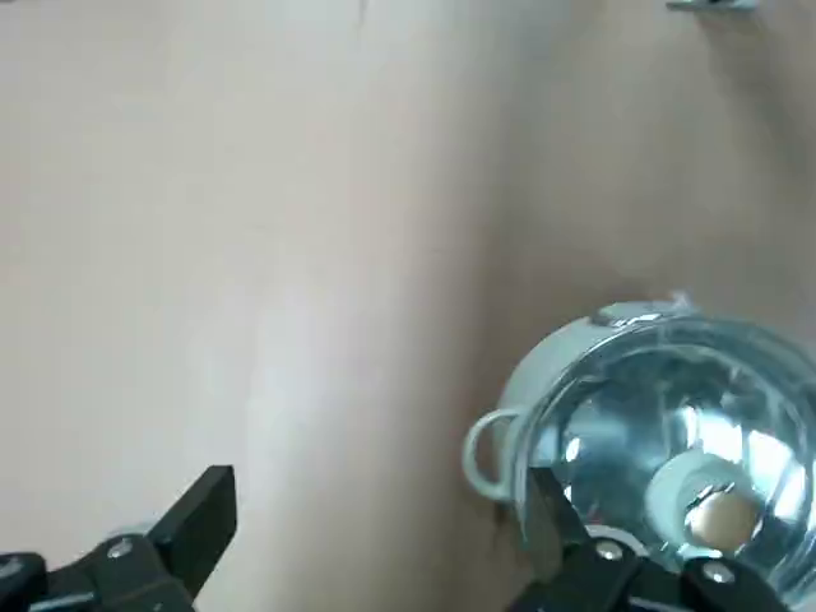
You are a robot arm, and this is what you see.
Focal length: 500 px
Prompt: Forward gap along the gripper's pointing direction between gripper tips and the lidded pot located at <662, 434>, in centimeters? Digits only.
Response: 23.7

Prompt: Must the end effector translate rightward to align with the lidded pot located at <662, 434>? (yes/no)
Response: yes

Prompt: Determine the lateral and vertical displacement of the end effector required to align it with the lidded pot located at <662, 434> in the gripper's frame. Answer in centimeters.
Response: 20.8 to the right, 7.7 down

